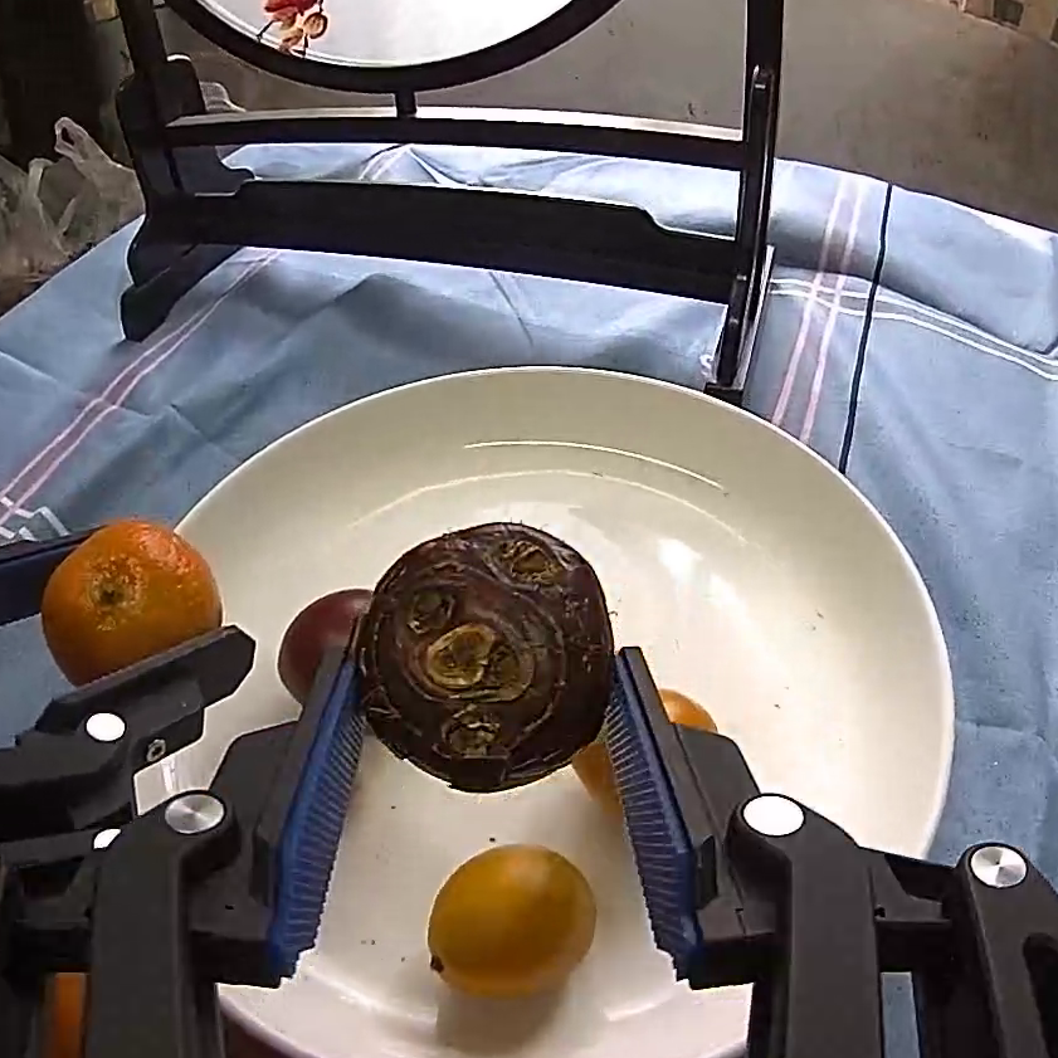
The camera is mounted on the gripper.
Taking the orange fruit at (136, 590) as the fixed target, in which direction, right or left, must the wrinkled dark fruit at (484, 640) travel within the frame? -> left
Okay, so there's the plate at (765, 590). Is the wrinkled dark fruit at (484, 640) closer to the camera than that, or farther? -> closer
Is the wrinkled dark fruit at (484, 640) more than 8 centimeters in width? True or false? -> false
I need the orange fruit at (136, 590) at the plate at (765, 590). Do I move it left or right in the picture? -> right
